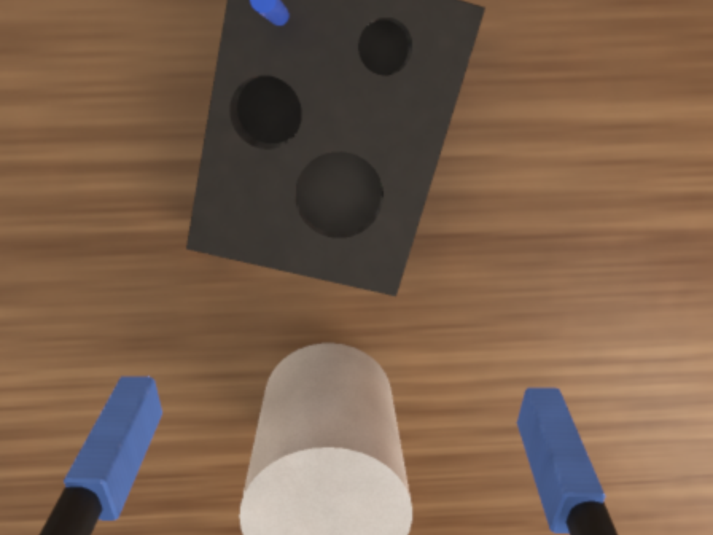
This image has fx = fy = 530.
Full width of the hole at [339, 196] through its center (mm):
28 mm
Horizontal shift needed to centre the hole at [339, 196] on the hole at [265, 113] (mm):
34 mm
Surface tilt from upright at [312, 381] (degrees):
0 degrees
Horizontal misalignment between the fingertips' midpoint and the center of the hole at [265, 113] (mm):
61 mm
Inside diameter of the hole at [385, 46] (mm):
16 mm
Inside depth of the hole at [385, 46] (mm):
9 mm
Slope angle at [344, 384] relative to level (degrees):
90 degrees
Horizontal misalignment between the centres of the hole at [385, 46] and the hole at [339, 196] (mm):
47 mm
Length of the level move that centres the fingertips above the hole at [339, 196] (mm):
31 mm
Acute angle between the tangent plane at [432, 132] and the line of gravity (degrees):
90 degrees
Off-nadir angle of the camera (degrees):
21 degrees
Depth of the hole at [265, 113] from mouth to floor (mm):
13 mm
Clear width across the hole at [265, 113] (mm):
22 mm
